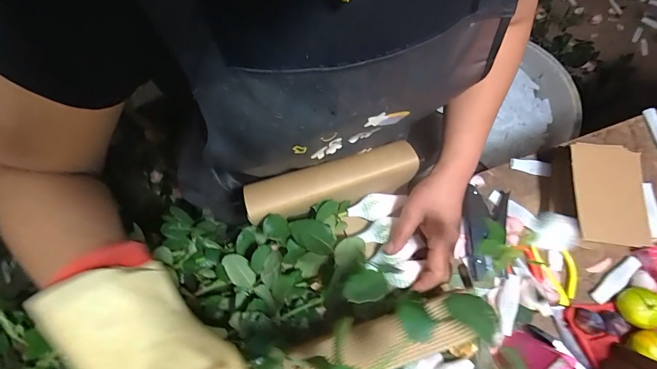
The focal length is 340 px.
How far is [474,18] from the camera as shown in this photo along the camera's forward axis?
0.278 metres

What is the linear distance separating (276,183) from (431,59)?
0.729 feet

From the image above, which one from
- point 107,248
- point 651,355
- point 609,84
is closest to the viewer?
point 107,248

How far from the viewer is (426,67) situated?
0.950ft

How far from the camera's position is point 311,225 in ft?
1.309

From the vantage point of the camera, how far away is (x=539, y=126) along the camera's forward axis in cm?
121.5

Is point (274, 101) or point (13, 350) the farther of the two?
point (13, 350)

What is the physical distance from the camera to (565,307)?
523mm

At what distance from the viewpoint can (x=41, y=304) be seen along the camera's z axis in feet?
0.700

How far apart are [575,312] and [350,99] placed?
500mm

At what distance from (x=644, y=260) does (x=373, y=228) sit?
44.5cm

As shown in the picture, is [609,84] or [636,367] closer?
[636,367]

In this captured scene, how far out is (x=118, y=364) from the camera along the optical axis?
0.646 ft

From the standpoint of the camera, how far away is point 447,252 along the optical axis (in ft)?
1.302

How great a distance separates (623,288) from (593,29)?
5.936 ft

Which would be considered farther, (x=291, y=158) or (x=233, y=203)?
(x=233, y=203)

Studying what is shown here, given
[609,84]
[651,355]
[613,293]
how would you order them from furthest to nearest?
[609,84]
[613,293]
[651,355]

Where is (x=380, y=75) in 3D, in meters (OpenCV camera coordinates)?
(0.042, -0.086, 0.269)

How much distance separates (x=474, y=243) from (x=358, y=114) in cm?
34.6

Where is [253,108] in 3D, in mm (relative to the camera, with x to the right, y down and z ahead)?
(-61, -62, 277)

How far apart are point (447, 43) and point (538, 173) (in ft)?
1.367

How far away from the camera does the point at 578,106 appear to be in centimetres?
113.7

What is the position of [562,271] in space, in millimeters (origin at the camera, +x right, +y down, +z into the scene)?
(373, 138, 541)
